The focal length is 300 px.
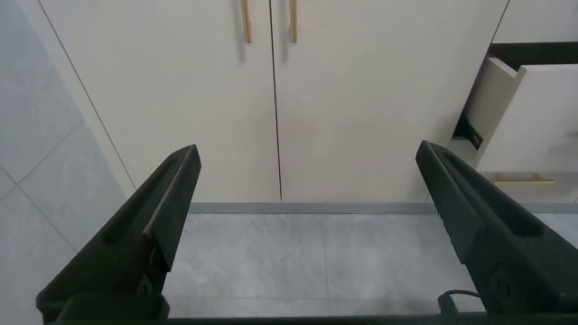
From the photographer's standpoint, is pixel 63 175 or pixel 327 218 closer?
pixel 63 175

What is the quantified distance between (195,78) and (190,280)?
51.1cm

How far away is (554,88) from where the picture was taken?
1.552ft

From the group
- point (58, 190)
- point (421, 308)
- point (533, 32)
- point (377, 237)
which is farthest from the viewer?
point (377, 237)

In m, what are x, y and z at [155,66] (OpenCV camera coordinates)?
(-0.254, -0.199, 0.567)

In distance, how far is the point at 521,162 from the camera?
1.917 ft

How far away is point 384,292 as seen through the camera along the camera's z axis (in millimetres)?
740

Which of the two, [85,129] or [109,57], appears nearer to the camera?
[109,57]

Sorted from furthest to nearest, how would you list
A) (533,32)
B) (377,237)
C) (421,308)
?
(377,237) → (421,308) → (533,32)

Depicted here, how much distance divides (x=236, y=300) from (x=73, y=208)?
42.3 centimetres

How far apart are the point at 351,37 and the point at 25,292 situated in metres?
0.745

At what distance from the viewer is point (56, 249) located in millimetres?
586

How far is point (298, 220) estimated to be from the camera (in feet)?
2.970

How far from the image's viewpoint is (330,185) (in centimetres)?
77.3

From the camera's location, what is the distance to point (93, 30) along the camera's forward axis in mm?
525

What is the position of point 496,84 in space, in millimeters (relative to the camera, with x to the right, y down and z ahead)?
(390, -158, 537)

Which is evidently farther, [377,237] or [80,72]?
[377,237]

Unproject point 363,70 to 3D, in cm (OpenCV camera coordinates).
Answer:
(14.9, -19.0, 56.6)

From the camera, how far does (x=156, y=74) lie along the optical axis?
0.578 metres

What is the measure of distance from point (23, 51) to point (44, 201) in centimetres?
27.2

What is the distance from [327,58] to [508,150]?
15.46 inches

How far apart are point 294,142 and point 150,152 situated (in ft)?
1.140

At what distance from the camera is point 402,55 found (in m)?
0.544
